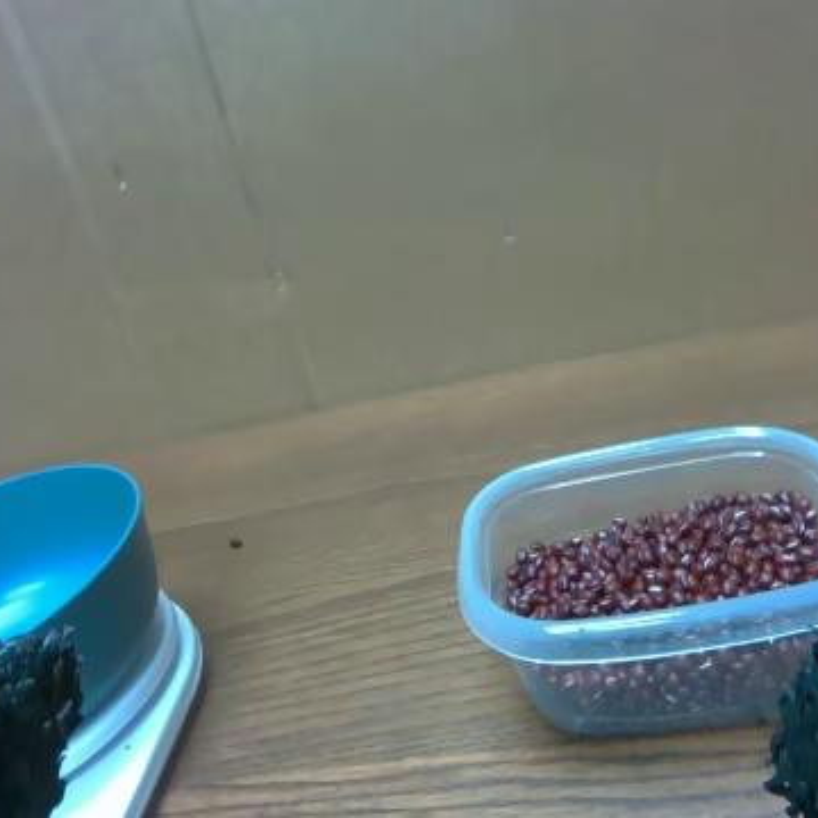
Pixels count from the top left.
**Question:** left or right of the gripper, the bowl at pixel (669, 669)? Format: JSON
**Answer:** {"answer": "right"}

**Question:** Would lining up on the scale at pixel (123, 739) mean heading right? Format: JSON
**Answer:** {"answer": false}

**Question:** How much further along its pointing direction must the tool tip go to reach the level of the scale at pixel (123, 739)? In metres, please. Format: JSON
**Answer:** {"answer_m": 0.153}

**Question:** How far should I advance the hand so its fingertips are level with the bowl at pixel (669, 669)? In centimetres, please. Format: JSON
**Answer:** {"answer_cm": 12.2}

